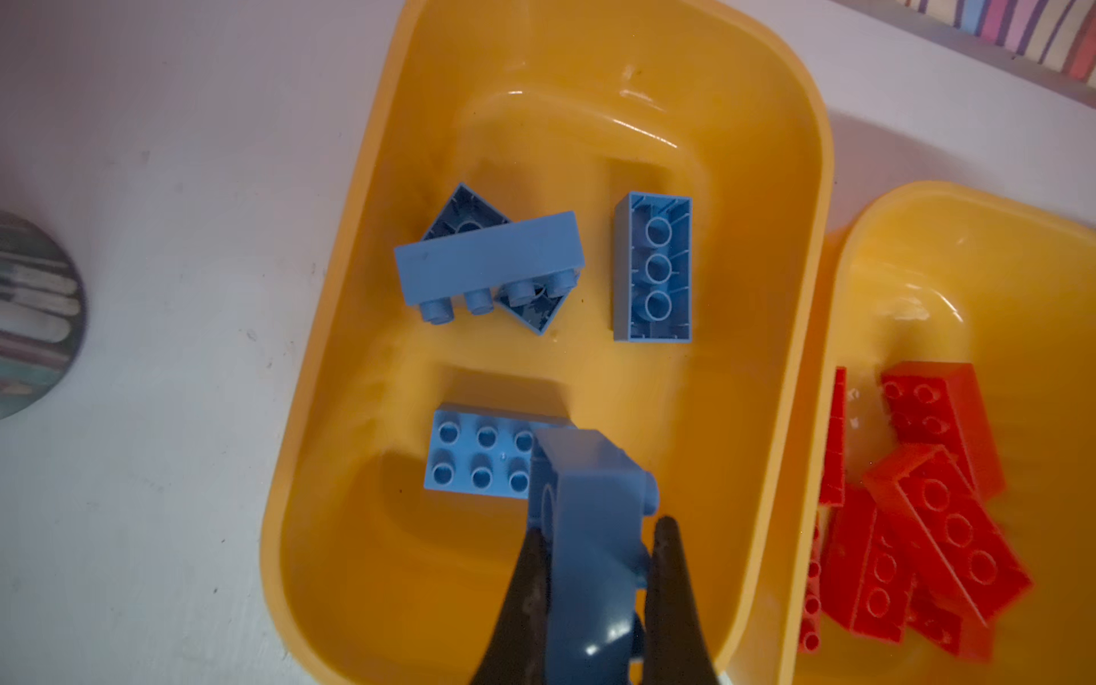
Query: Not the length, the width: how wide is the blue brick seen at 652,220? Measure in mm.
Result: ~36 millimeters
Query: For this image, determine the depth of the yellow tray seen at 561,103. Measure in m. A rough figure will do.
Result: ~0.19 meters
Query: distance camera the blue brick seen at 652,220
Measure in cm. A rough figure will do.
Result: ~18 centimeters
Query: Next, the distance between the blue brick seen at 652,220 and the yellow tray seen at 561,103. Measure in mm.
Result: ~72 millimeters
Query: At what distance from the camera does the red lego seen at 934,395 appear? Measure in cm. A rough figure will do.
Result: ~19 centimeters
